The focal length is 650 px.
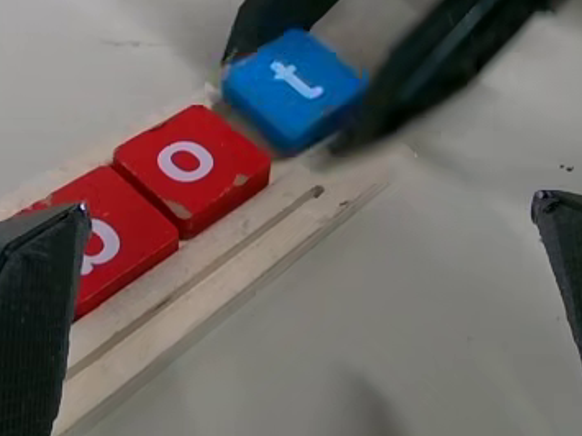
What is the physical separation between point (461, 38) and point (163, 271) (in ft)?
0.324

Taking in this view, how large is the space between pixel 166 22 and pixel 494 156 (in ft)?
0.396

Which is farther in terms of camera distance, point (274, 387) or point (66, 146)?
point (66, 146)

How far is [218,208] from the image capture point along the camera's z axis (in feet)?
0.533

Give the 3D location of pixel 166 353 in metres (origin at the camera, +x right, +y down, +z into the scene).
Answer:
(-0.027, 0.029, 0.141)

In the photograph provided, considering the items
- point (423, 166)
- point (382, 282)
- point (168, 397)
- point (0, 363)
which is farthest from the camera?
point (423, 166)

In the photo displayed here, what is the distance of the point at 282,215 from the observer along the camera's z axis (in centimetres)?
17.0

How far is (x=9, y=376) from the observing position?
72 millimetres

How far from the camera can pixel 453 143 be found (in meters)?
0.198

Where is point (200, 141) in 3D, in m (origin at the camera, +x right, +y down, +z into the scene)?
(-0.024, -0.021, 0.172)

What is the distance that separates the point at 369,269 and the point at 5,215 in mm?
94

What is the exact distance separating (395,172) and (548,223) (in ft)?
0.288

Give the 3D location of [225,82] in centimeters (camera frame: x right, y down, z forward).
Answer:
(-1.9, -4.1, 19.1)

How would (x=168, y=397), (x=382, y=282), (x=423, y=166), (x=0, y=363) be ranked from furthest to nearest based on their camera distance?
1. (x=423, y=166)
2. (x=382, y=282)
3. (x=168, y=397)
4. (x=0, y=363)

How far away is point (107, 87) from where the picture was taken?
201mm

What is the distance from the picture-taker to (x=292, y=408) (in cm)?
13.8

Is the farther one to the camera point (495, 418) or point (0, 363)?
point (495, 418)

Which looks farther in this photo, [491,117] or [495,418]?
[491,117]

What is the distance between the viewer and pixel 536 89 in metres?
0.220

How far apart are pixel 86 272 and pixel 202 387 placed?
0.036 metres

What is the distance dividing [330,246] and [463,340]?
0.039 meters

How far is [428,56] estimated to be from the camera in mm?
171

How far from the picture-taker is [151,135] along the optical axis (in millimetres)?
172
